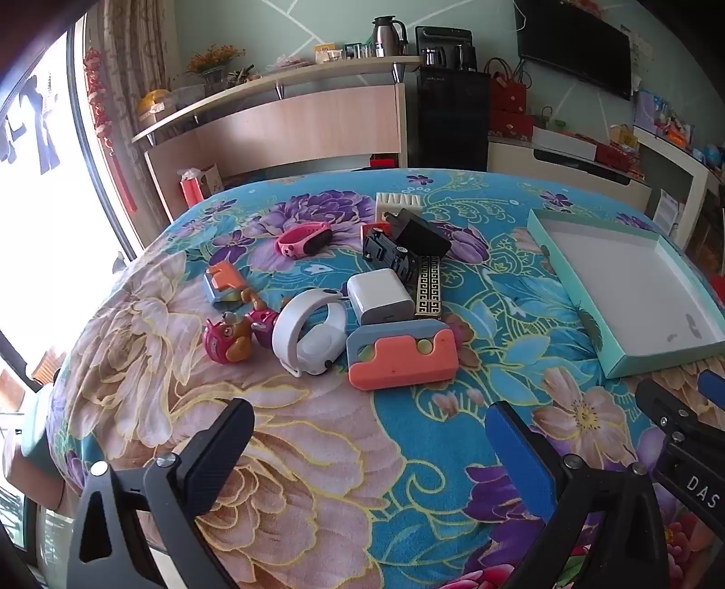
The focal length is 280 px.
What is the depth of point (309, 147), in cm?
130.7
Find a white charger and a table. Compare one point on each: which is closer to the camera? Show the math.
White charger: pixel (381, 295), depth ≈ 20.5 cm
Table: pixel (295, 476), depth ≈ 14.1 cm
Compare the depths: 14.1 < 20.5
Closer to the camera: table
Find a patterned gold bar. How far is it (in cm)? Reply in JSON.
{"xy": [429, 286], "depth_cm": 22.6}
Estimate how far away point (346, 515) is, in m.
0.124
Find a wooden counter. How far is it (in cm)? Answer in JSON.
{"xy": [290, 123], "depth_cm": 119.0}
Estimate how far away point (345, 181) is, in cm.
44.6
